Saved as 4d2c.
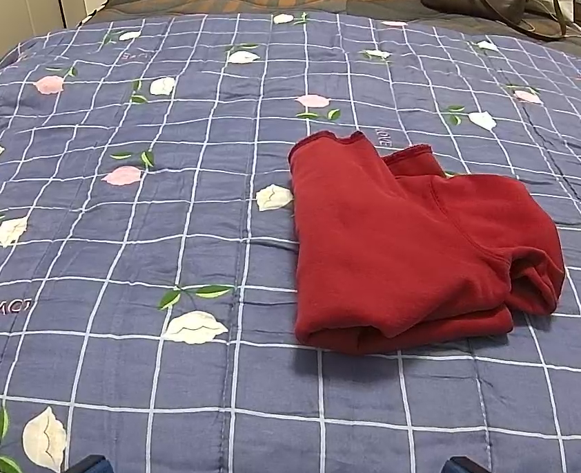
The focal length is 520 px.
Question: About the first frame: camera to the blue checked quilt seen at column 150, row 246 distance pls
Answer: Estimated at 20.5in.

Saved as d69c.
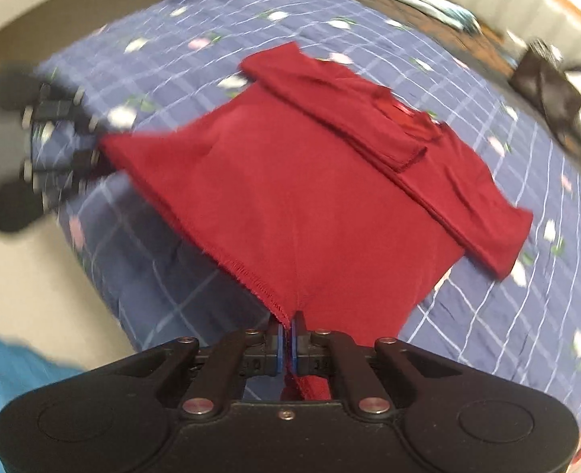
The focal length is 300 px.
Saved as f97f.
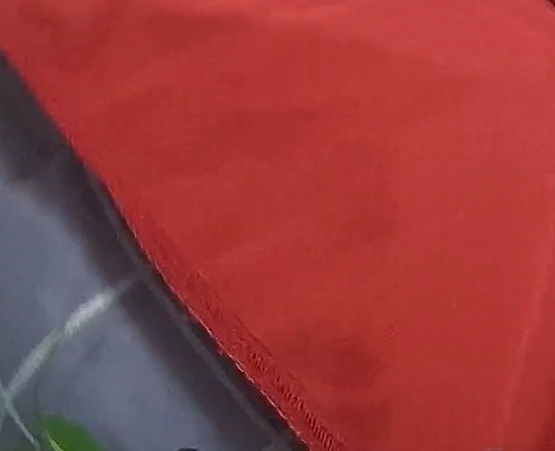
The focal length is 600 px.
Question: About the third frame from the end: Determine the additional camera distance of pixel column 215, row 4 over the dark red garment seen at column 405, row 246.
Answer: Roughly 32.8in farther from the camera.

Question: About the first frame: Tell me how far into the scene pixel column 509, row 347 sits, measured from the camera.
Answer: The camera is 16.5in from pixel column 509, row 347.

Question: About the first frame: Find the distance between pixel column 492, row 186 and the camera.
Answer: It's roughly 20.2in from the lens.

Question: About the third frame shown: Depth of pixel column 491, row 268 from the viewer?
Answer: That's 7.9in.

